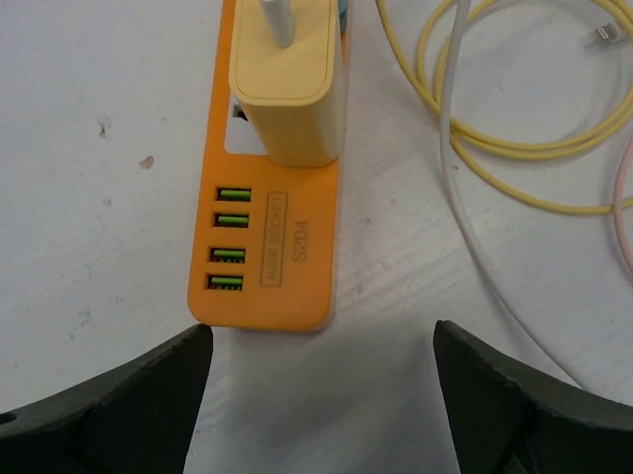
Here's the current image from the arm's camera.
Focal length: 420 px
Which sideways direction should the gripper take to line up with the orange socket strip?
Left
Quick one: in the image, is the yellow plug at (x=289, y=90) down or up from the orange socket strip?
Up
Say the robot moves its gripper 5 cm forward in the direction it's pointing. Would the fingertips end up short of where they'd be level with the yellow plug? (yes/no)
No
